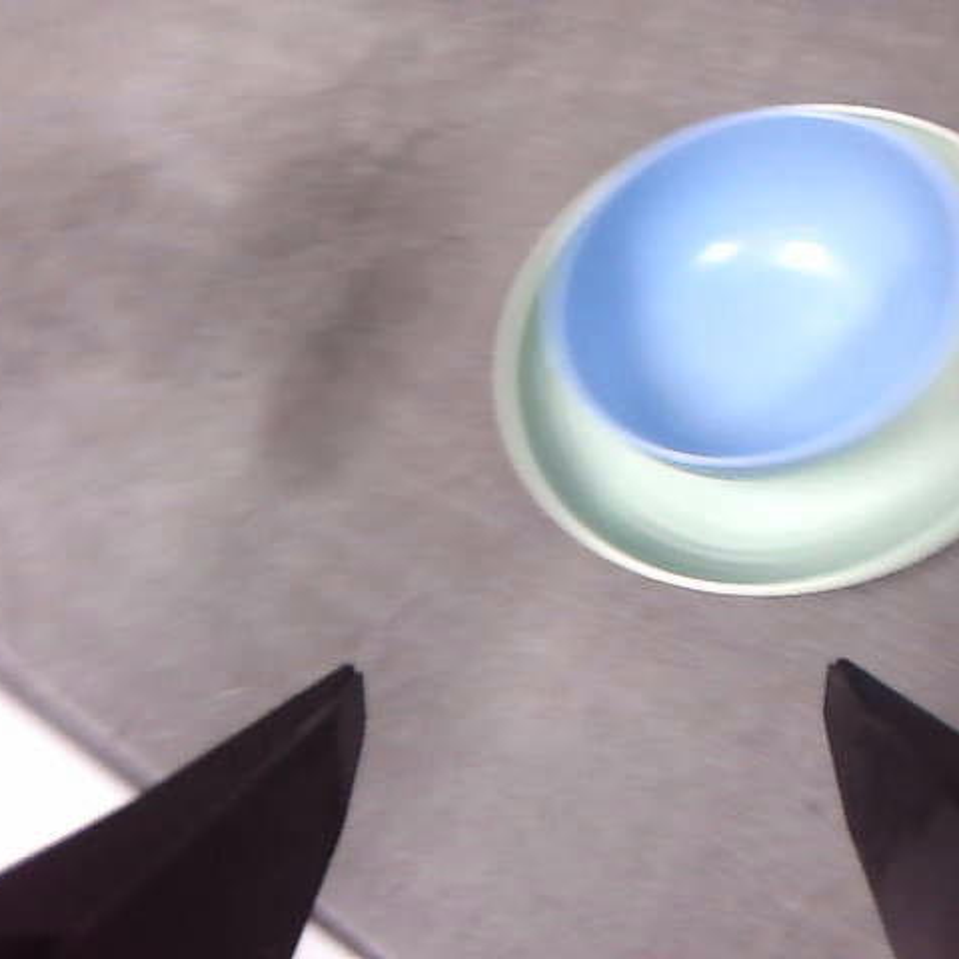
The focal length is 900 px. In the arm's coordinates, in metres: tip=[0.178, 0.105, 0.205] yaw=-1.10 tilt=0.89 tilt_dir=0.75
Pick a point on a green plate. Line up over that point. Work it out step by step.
Green plate: at (838, 520)
Where the gripper would land: (781, 832)
Error right in the image ≈ 0.029 m
Error up in the image ≈ 0.100 m
Image right, in the arm's axes = (cos(yaw), sin(yaw)) = (cos(-1.10), sin(-1.10)) = (0.454, -0.891)
Image up, in the arm's axes = (-sin(yaw), cos(yaw)) = (0.891, 0.454)
Move = error right × image right + error up × image up = 0.029 × (0.454, -0.891) + 0.100 × (0.891, 0.454) = (0.102, 0.020) m
Target = tip + move = (0.178, 0.105) + (0.102, 0.020) = (0.280, 0.125) m
Distance to move = √(0.102² + 0.020²) = 0.104 m
Already lined up (within 0.02 m)? 0.104 ≥ 0.02, so no
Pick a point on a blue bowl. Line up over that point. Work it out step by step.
Blue bowl: at (762, 290)
Where the gripper would land: (781, 832)
Error right in the image ≈ 0.010 m (as if seen from straight overhead; perspective puts the point's pixel left of the landing spot)
Error up in the image ≈ 0.201 m
Image right, in the arm's axes = (cos(yaw), sin(yaw)) = (cos(-1.10), sin(-1.10)) = (0.454, -0.891)
Image up, in the arm's axes = (-sin(yaw), cos(yaw)) = (0.891, 0.454)
Move = error right × image right + error up × image up = 0.010 × (0.454, -0.891) + 0.201 × (0.891, 0.454) = (0.184, 0.082) m
Target = tip + move = (0.178, 0.105) + (0.184, 0.082) = (0.362, 0.187) m
Distance to move = √(0.184² + 0.082²) = 0.201 m
Already lined up (within 0.02 m)? 0.201 ≥ 0.02, so no
